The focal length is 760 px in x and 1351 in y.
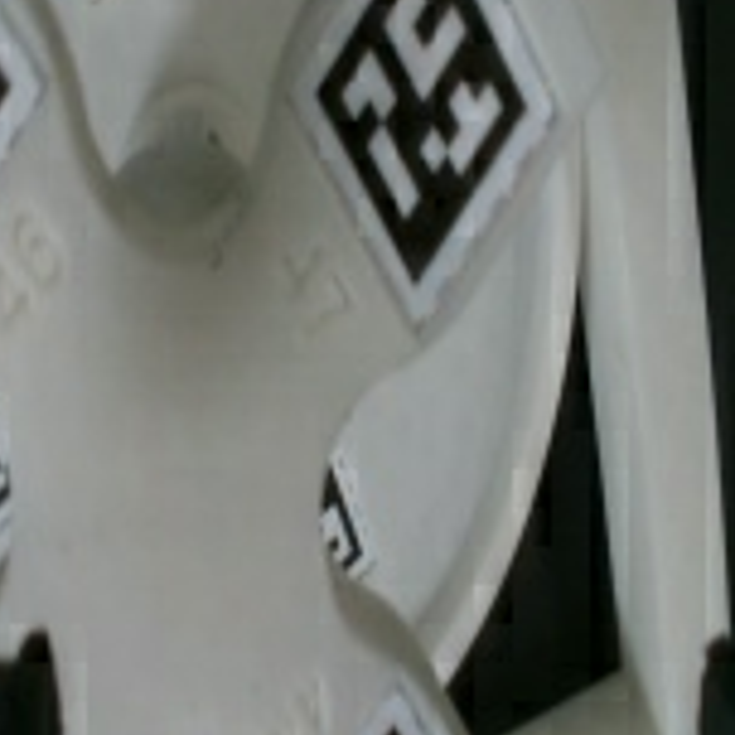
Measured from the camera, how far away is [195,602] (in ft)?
0.333

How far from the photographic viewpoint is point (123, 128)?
191 millimetres

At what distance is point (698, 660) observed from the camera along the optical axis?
0.720ft

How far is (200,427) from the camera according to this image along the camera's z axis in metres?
0.098

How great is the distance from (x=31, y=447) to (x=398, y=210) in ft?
0.162

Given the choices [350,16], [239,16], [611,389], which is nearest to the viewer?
[350,16]

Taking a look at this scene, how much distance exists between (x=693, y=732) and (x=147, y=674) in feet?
0.573

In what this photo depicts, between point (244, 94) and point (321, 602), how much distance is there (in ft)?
0.357

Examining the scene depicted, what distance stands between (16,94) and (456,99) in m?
0.053

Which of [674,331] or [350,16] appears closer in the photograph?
[350,16]

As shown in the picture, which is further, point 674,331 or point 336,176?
point 674,331

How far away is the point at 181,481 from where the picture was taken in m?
0.098

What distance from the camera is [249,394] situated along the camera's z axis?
0.098 metres

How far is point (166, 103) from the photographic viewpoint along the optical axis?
0.623ft

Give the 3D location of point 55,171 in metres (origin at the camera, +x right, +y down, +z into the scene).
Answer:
(-0.037, -0.013, 0.089)

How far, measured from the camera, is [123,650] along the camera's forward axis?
10.1 cm

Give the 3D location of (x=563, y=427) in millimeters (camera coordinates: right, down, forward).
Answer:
(58, 10, 232)

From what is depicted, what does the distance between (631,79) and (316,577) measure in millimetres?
123

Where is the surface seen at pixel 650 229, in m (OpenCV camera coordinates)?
(0.071, -0.020, 0.196)

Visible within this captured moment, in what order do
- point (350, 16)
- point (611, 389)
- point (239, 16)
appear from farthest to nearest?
point (611, 389), point (239, 16), point (350, 16)

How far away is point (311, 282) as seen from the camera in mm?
97

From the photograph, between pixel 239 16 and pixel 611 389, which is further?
pixel 611 389

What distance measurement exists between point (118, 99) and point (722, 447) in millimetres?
186
